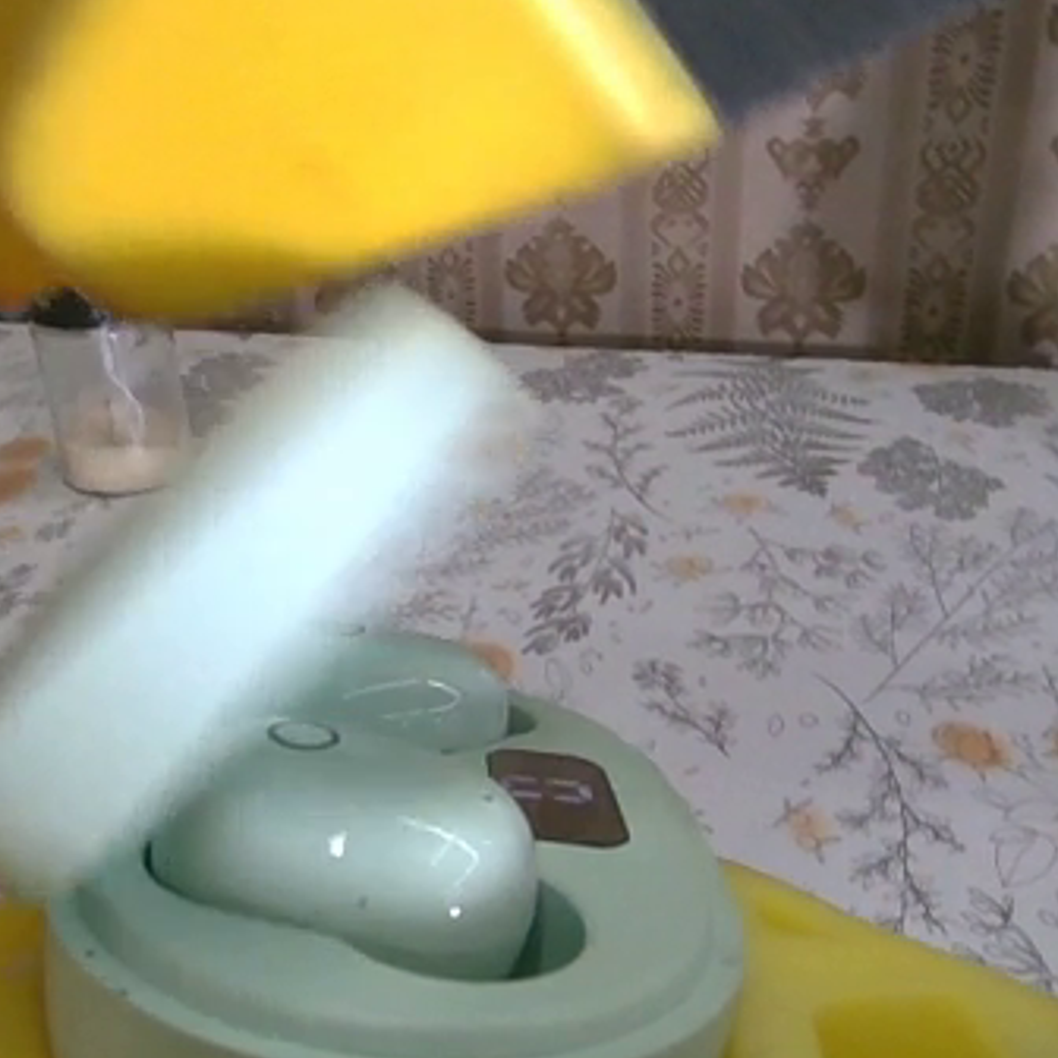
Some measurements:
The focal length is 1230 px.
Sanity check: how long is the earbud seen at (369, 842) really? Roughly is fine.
2 centimeters
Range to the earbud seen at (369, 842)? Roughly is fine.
6 centimeters
